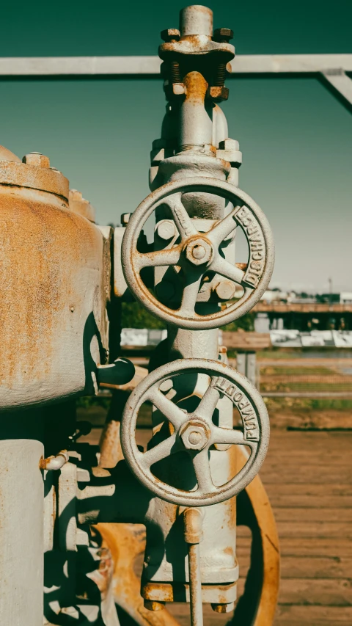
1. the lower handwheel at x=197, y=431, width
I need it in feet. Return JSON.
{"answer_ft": 0.6}
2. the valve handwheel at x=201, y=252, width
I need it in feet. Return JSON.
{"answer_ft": 0.7}
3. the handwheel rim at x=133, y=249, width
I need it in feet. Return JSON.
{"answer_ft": 0.7}
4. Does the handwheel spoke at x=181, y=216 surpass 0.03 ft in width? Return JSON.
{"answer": true}
